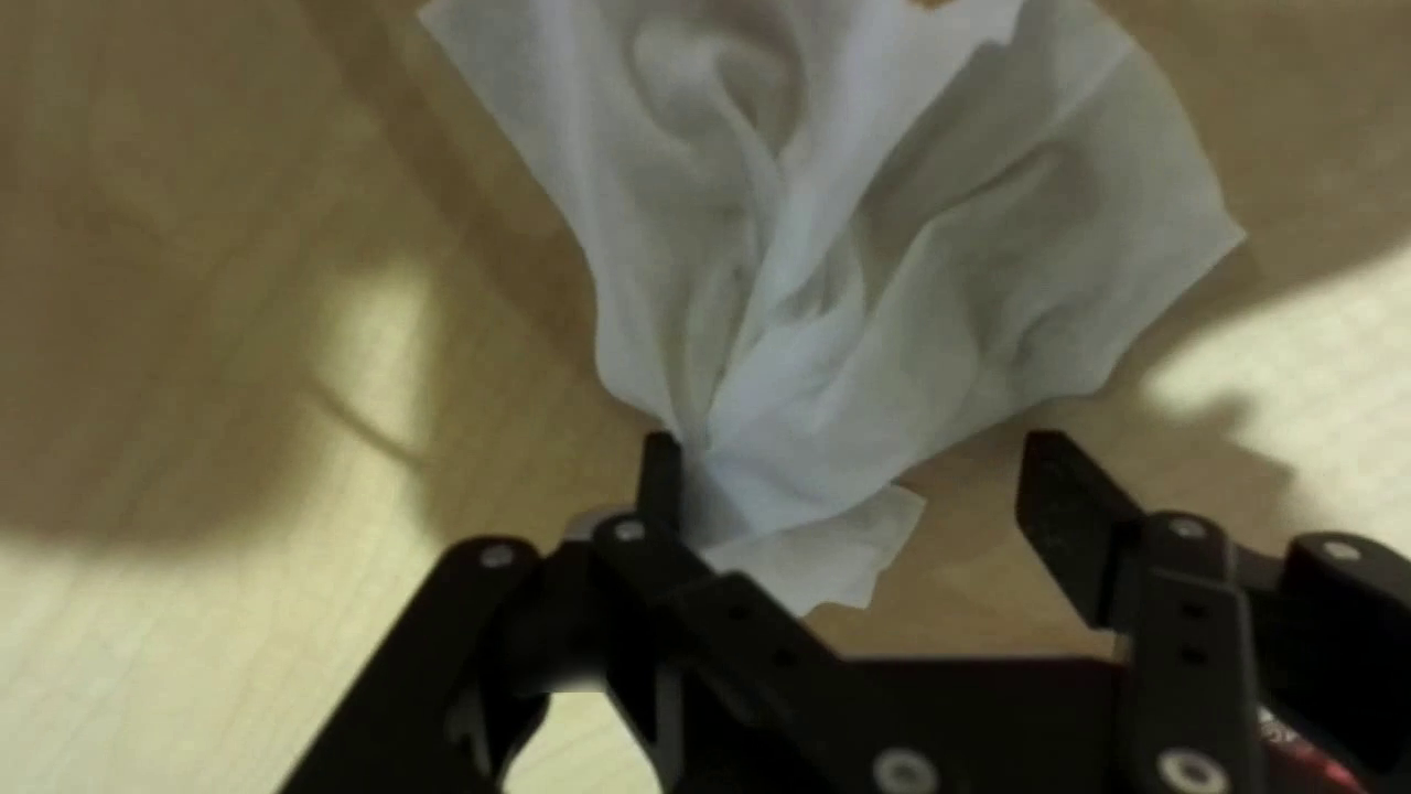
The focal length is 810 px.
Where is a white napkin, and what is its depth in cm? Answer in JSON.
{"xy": [884, 189], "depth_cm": 14.1}
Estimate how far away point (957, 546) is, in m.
0.188
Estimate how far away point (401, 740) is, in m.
0.081
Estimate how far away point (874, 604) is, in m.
0.201
